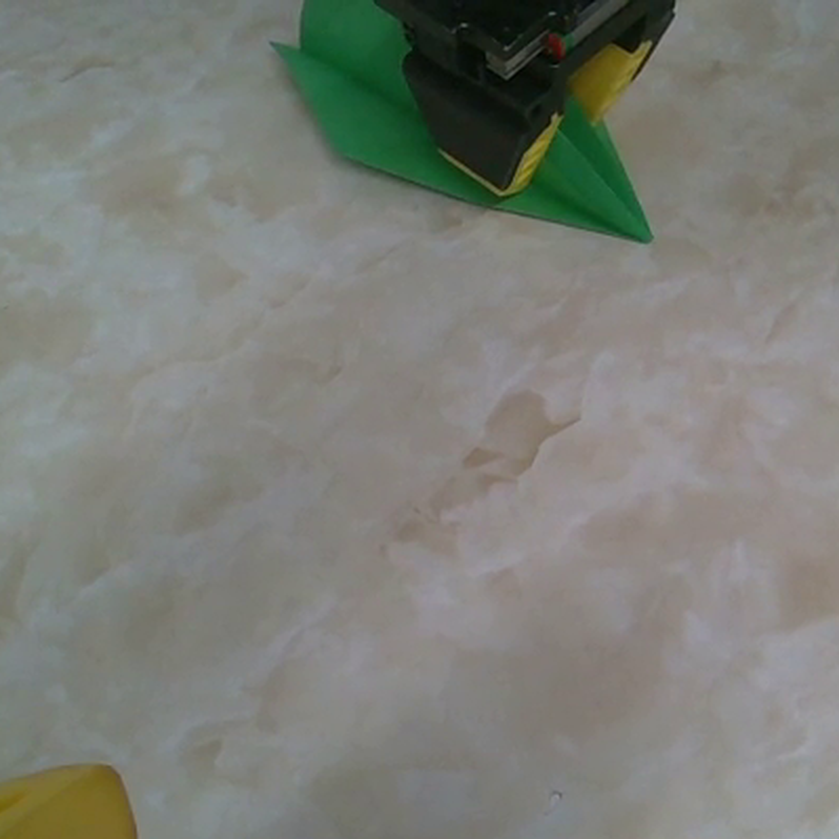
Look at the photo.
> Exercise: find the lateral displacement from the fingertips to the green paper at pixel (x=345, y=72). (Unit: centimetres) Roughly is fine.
9 left
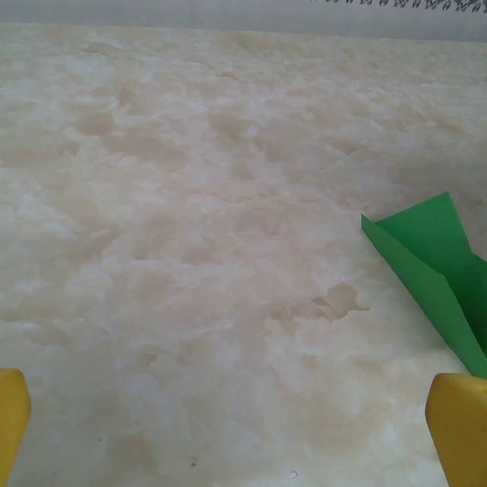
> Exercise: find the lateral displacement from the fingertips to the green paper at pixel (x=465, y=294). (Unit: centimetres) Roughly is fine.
18 right
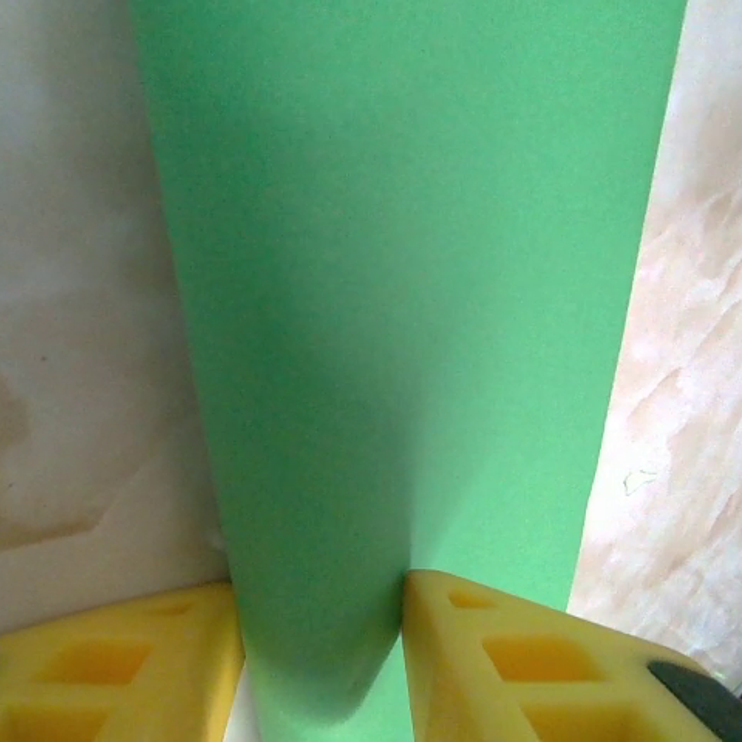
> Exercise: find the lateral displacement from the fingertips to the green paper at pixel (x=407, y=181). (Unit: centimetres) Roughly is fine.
1 right
